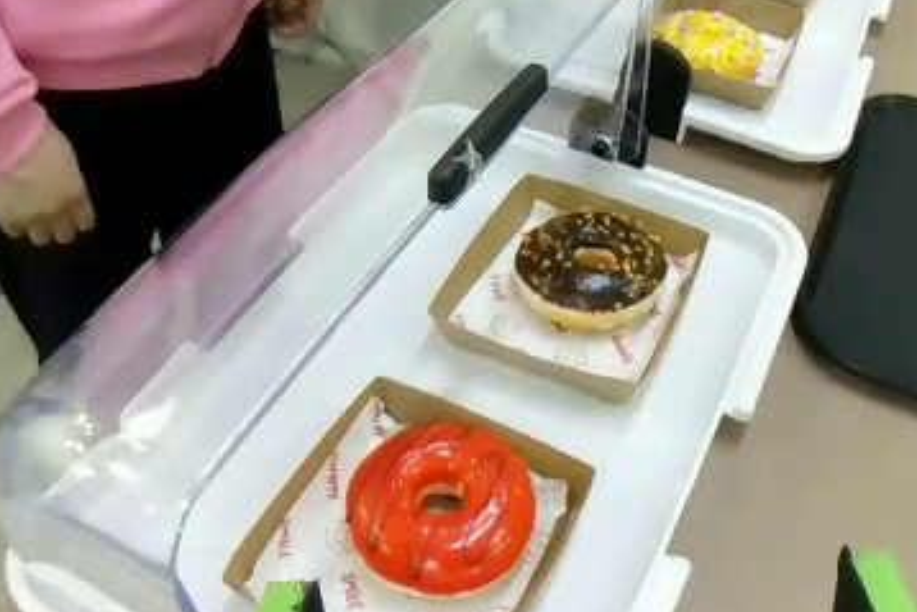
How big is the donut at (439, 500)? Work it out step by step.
Real size ≈ 9.1 cm
Opposite edges: (347, 510), (534, 510)
Apparent size = 534 - 347 = 187 px
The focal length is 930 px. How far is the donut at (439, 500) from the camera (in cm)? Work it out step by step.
Distance from the camera = focal length · real size / apparent size = 930 · 9.1 / 187 = 45.3 cm
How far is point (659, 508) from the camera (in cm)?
47.8
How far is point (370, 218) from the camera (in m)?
0.343
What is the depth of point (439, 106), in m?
0.406
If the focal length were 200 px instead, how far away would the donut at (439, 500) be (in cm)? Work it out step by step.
Distance from the camera = focal length · real size / apparent size = 200 · 9.1 / 187 = 9.7 cm
